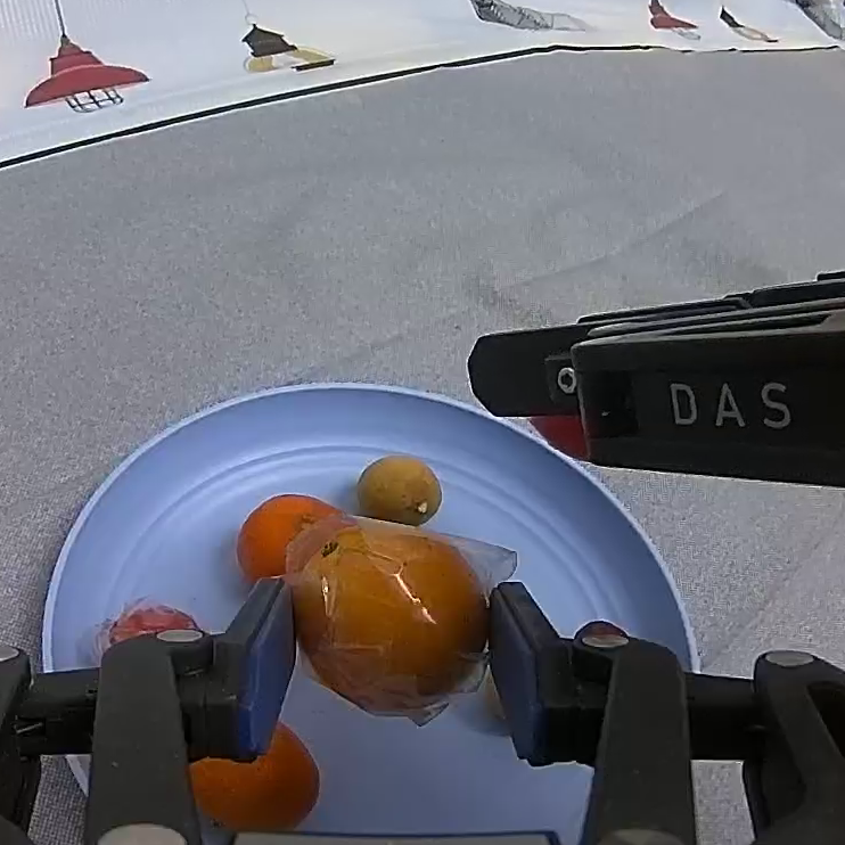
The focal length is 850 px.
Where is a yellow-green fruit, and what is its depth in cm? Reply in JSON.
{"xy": [399, 491], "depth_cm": 28.2}
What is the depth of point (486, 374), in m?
0.18
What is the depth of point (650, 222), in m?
0.48
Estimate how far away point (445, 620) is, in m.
0.14
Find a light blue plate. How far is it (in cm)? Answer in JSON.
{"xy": [158, 527], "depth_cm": 26.5}
